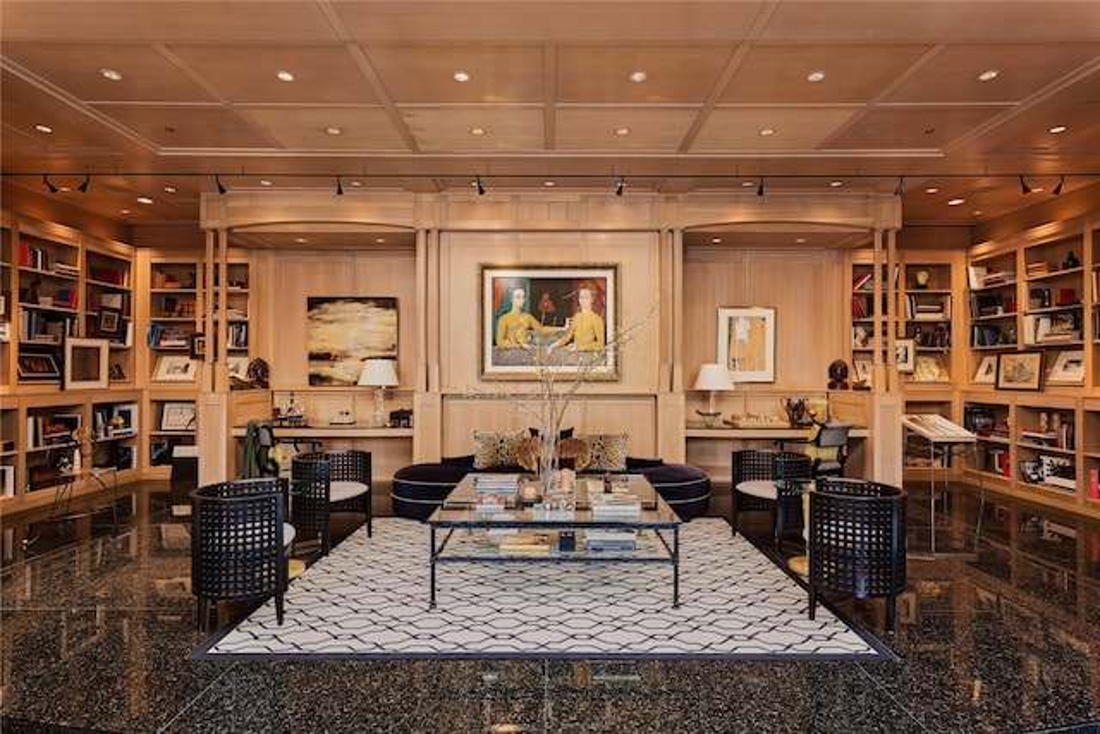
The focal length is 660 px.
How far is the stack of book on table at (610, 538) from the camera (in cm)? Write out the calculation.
Edges: (584, 539), (636, 541)
Actual size ≈ 33.3 cm
Size in pixels = sqrt((636 - 584)^2 + (541 - 539)^2) = 52 px
Distance from the camera = focal length * actual size / size in pixels = 660 * 33.3 / 52 = 422.7 cm
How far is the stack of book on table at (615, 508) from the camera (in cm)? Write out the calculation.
Edges: (589, 506), (641, 506)
Actual size ≈ 32.6 cm
Size in pixels = 641 - 589 = 52 px
Distance from the camera = focal length * actual size / size in pixels = 660 * 32.6 / 52 = 413.8 cm
